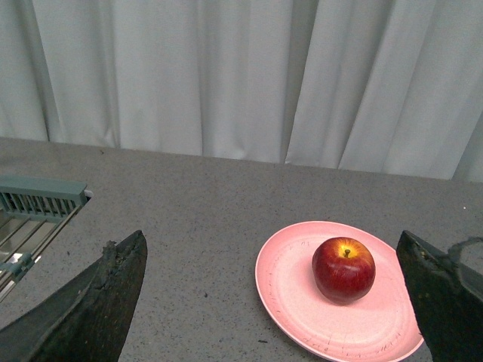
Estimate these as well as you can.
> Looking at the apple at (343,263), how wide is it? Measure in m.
0.077 m.
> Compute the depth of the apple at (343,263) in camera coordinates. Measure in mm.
367 mm.
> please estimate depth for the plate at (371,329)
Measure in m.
0.371 m.
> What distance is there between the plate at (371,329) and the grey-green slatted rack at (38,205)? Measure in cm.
64.0 cm.
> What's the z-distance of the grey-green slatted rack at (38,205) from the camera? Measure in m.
0.610 m.
